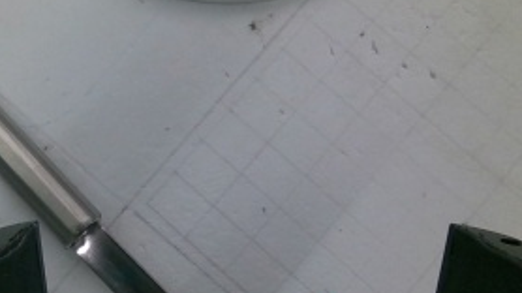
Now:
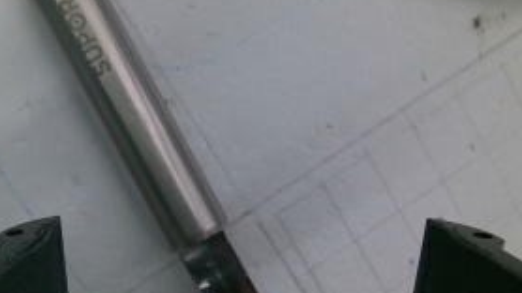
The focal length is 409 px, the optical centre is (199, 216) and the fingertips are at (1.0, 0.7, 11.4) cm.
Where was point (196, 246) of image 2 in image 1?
[79, 238]
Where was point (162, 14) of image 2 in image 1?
[28, 90]
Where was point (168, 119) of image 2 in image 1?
[42, 157]
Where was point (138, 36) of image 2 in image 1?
[15, 110]
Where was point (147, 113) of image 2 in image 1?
[25, 157]
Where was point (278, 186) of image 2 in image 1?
[142, 183]
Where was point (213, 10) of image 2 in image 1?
[62, 77]
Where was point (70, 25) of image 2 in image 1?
out of view
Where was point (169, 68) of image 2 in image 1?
[43, 124]
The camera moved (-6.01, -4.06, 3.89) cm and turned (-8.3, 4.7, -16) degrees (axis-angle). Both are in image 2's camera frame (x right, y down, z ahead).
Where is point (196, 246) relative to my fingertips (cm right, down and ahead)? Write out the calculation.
Match in image 1: (79, 238)
Lens distortion: small
With the camera's turn undone = (79, 238) rotated by (8.3, -4.7, 16) degrees = (48, 139)
Parallax in x = 48 - 196 = -148 px
Pixels from centre = 48 - 199 = -151 px
Depth = (focal length · move right - pixels from centre · move ahead) / parallax = (409 · (-6.01) - (-151) · 3.89) / (-148) = (-2458.09 - (-587.39)) / (-148) = -1870.7 / (-148) = 12.6 cm
Right of the camera = (x - centre x) · depth / focal length = (196 - 199) · 12.6 / 409 = -0.1 cm
Down from the camera = (y - centre y) · depth / focal length = (246 - 216) · 12.6 / 409 = 0.9 cm
Offset = (right, down, depth) - fingertips = (-0.1, 0.9, 12.6) - (1.0, 0.7, 11.4) = (-1.1, 0.2, 1.2) cm
Between the fingers? maybe
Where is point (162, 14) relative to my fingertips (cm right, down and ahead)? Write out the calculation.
Match in image 1: (28, 90)
Lens distortion: small
With the camera's turn undone = (28, 90) rotated by (8.3, -4.7, 16) degrees = (29, -37)
Parallax in x = 29 - 162 = -133 px
Pixels from centre = 29 - 199 = -170 px
Depth = (focal length · move right - pixels from centre · move ahead) / parallax = (409 · (-6.01) - (-170) · 3.89) / (-133) = (-2458.09 - (-661.3)) / (-133) = -1796.79 / (-133) = 13.5 cm
Right of the camera = (x - centre x) · depth / focal length = (162 - 199) · 13.5 / 409 = -1.2 cm
Down from the camera = (y - centre y) · depth / focal length = (14 - 216) · 13.5 / 409 = -6.7 cm
Offset = (right, down, depth) - fingertips = (-1.2, -6.7, 13.5) - (1.0, 0.7, 11.4) = (-2.2, -7.4, 2.1) cm
Between the fingers? no
